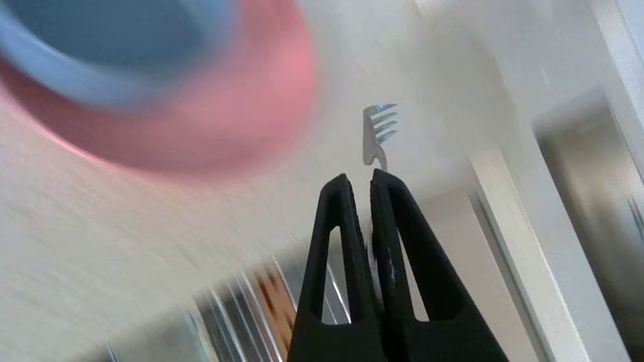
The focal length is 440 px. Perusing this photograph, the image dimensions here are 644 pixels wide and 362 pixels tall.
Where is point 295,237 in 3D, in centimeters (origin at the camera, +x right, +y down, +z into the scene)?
(-1.8, 3.8, 29.4)

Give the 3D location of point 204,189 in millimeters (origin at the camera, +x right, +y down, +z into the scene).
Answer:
(-73, 5, 274)

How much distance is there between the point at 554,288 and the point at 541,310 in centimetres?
3.6

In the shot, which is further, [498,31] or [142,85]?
[498,31]

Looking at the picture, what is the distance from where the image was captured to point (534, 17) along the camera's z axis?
647 mm

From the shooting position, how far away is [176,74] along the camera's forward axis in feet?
0.892

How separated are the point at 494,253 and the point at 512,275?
0.111 ft

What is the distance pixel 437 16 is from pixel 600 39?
1.614 feet

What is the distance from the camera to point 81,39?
247 mm

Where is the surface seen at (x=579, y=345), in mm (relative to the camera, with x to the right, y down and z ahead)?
(292, 187, 483)

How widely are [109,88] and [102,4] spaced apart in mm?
53

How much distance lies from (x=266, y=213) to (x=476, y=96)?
302 millimetres

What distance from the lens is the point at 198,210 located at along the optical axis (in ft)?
0.876

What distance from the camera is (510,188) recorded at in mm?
493

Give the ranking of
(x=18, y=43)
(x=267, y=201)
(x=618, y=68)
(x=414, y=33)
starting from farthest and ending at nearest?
(x=618, y=68)
(x=414, y=33)
(x=267, y=201)
(x=18, y=43)

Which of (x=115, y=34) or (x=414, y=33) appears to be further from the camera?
(x=414, y=33)

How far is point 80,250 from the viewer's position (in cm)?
22.6

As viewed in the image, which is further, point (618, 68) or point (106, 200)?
point (618, 68)

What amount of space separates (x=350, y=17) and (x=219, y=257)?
249 mm

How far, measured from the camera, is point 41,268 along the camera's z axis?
21.4 centimetres

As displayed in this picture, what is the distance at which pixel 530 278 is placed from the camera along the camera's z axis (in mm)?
501

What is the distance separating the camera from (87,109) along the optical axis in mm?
239

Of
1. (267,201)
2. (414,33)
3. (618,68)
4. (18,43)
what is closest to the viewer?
(18,43)
